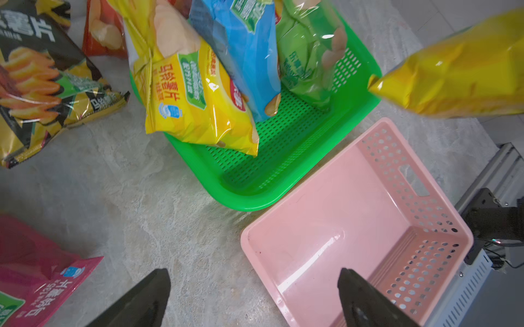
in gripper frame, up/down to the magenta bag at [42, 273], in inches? 3.5 down
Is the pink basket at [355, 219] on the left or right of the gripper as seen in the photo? right
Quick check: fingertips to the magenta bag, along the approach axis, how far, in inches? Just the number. 2.5
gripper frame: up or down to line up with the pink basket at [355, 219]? down
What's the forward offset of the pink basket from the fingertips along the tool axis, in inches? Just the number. 8.5
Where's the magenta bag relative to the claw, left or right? left
